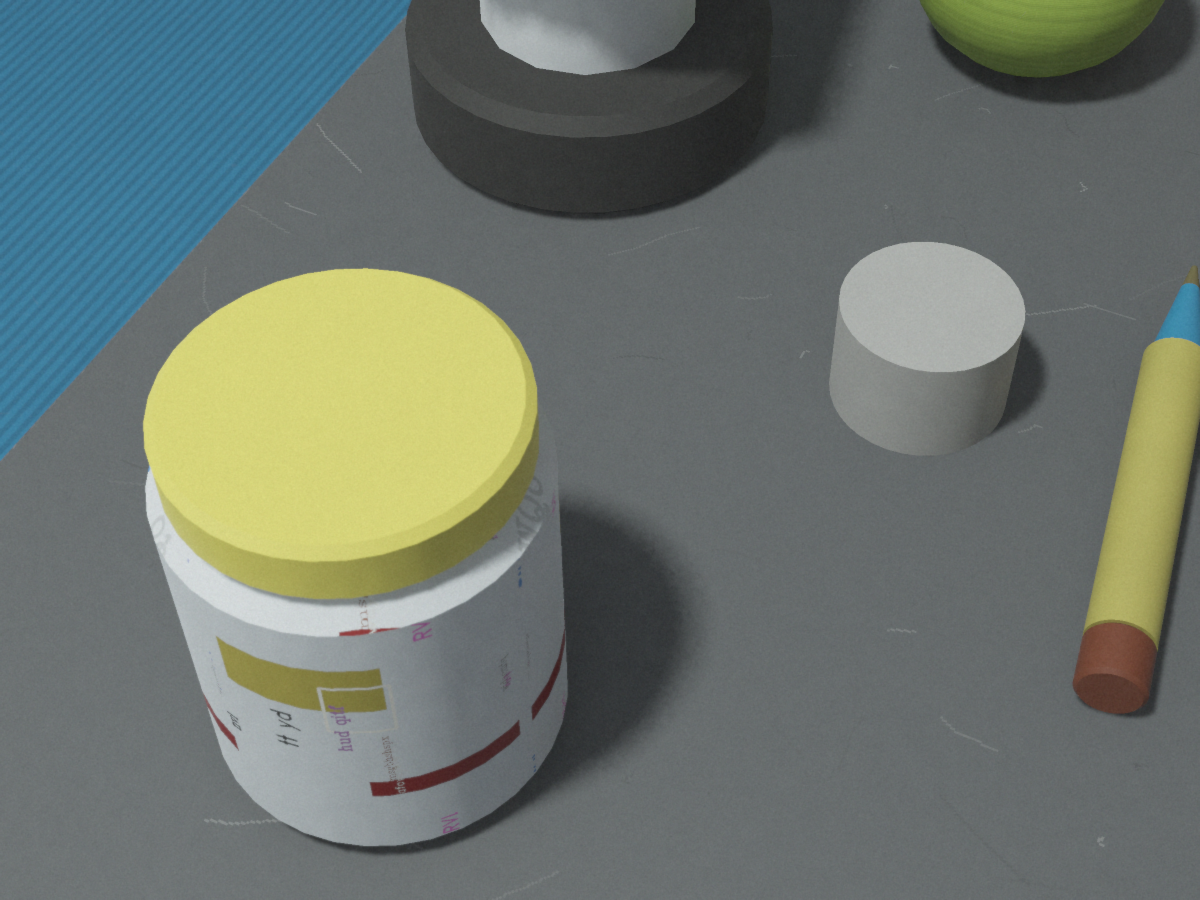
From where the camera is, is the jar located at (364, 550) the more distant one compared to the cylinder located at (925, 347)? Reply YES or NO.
NO
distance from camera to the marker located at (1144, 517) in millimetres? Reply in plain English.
The marker located at (1144, 517) is at a depth of 429 mm.
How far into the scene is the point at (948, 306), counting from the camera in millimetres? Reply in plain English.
The photo places the point at (948, 306) at a depth of 455 mm.
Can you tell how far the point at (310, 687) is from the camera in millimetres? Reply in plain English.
The photo places the point at (310, 687) at a depth of 344 mm.
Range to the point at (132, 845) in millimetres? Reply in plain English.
From the lens, the point at (132, 845) is about 396 mm away.
